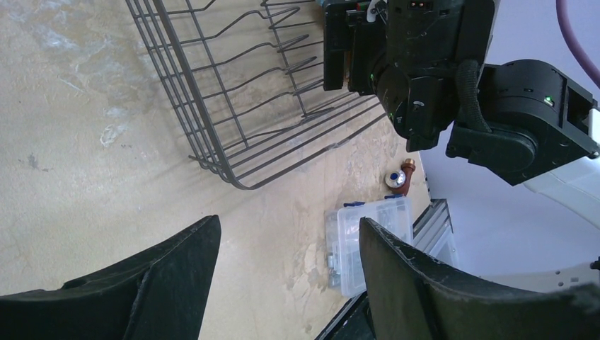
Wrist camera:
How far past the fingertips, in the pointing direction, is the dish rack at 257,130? 22.9 cm along the approach axis.
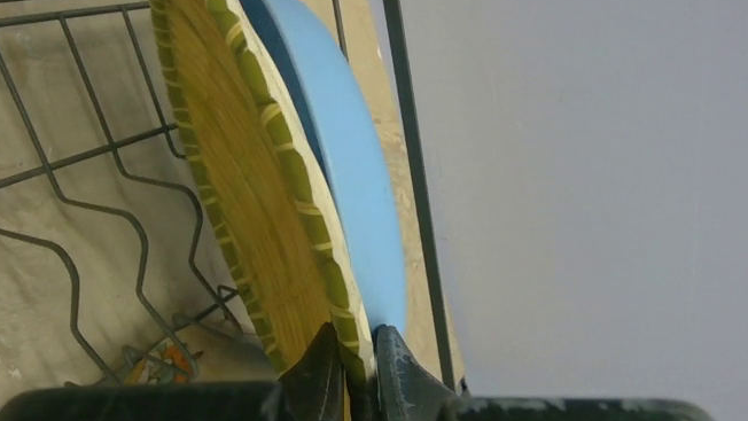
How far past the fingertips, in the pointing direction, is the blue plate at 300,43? 5.3 cm along the approach axis.
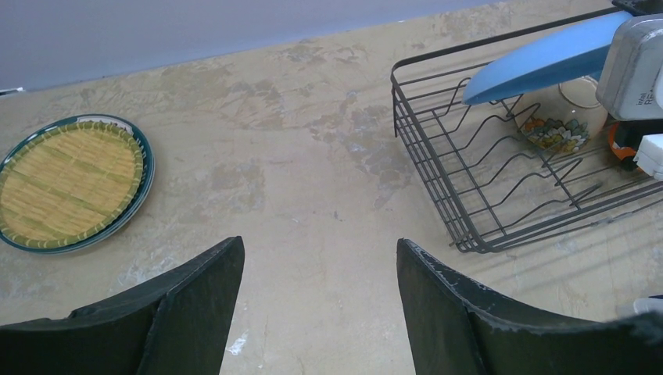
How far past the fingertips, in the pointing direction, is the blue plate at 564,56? 16.6 cm along the approach axis.
